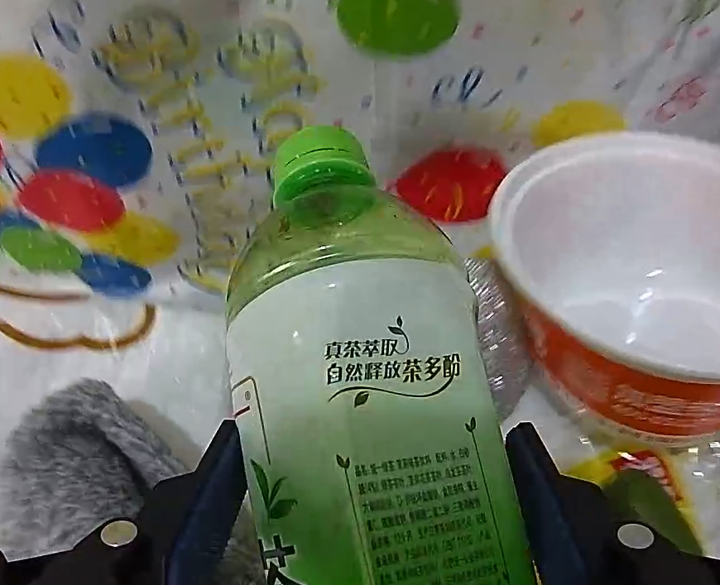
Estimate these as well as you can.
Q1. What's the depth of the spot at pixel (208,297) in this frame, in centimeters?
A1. 24.4 cm.

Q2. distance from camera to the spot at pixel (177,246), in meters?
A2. 0.226 m.

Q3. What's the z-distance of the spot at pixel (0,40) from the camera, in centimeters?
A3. 12.7 cm.

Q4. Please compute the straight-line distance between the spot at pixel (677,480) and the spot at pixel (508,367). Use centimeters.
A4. 9.5 cm.

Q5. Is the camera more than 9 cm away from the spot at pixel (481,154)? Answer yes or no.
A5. Yes.

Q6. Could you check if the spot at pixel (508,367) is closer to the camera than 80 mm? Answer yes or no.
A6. No.

